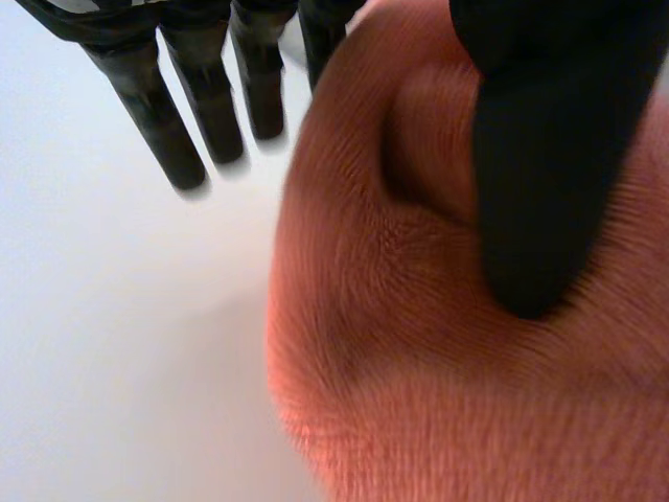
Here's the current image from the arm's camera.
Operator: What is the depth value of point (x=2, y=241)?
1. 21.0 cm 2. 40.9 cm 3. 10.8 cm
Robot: 2.
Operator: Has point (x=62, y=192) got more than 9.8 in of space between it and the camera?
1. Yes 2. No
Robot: 1.
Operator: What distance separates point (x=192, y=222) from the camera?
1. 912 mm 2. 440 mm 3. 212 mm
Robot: 2.
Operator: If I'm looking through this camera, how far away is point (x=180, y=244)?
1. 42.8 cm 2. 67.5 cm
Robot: 1.
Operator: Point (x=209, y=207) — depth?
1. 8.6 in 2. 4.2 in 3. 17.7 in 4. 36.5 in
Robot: 3.
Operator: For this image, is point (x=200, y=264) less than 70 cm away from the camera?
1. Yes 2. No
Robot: 1.
